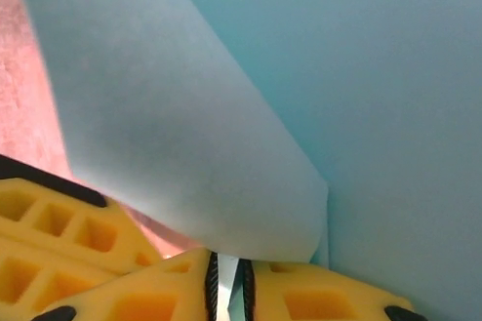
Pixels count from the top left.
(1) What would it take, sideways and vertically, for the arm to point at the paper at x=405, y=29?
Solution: Right 3.1 centimeters, up 5.8 centimeters.
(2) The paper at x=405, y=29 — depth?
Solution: 6.8 centimeters.
